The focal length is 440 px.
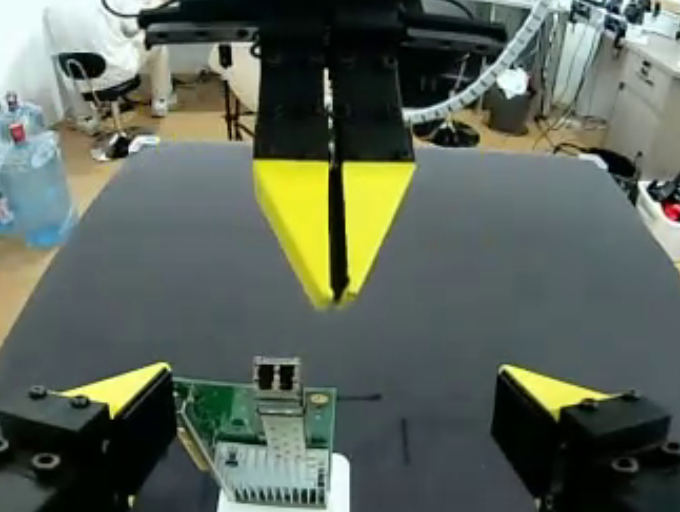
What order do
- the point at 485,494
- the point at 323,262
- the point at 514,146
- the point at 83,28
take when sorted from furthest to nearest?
the point at 514,146 → the point at 83,28 → the point at 485,494 → the point at 323,262

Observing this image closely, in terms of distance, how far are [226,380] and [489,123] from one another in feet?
7.97

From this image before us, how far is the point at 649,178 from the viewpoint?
1584mm

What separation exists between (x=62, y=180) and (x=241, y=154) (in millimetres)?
1328

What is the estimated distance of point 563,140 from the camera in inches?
90.26

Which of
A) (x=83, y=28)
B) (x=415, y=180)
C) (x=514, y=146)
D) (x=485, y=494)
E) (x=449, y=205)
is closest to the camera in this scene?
(x=485, y=494)

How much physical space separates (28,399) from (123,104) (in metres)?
2.99

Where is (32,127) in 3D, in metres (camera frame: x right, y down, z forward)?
(-1.260, -0.492, 1.438)

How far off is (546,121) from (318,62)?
9.051ft

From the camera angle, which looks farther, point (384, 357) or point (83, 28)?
point (83, 28)

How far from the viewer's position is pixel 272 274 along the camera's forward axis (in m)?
0.41

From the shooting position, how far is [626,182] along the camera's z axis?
5.060 feet

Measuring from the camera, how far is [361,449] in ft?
0.92

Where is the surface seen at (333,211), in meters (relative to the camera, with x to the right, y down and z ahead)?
(-0.002, -0.012, 0.120)

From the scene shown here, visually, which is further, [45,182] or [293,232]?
[45,182]

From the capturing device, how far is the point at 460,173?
0.54 meters

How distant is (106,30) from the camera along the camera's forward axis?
1596 mm

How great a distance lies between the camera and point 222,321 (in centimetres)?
36.1

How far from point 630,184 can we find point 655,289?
4.885ft

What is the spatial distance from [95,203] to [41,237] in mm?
1357

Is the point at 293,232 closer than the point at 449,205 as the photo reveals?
Yes

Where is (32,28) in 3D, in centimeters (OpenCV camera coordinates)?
(-180.6, -127.5, 186.9)

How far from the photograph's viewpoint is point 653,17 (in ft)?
4.85
